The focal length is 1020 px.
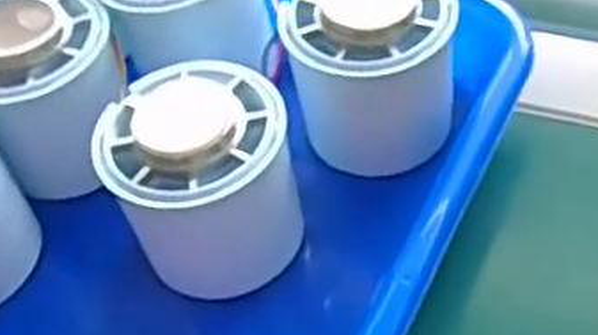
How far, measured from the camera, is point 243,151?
0.958 feet

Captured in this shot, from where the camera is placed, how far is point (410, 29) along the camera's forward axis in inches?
12.34

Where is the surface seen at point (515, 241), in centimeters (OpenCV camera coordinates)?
(7.3, 2.5, 33.8)

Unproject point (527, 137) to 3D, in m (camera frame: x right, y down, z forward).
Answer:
(0.080, -0.011, 0.353)

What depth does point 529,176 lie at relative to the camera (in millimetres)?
350

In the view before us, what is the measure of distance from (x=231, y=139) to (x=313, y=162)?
0.07 metres

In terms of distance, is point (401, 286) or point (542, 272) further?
point (542, 272)

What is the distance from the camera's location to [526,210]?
0.34 m

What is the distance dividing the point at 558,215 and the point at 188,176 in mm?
129

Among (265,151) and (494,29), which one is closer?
(265,151)

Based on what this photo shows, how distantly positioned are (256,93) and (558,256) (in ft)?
0.37

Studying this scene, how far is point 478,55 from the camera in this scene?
1.163ft

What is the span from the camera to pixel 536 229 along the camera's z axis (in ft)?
1.11

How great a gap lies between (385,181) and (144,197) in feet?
0.31

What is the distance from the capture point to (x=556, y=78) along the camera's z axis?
2.491 ft

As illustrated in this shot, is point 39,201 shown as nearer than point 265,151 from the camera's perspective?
No

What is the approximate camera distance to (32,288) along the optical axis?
0.34m

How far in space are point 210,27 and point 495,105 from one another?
3.91 inches

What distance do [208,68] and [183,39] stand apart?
0.04 m

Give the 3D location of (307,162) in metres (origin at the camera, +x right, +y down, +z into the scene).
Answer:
(0.003, -0.002, 0.352)

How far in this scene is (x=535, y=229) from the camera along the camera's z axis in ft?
1.11
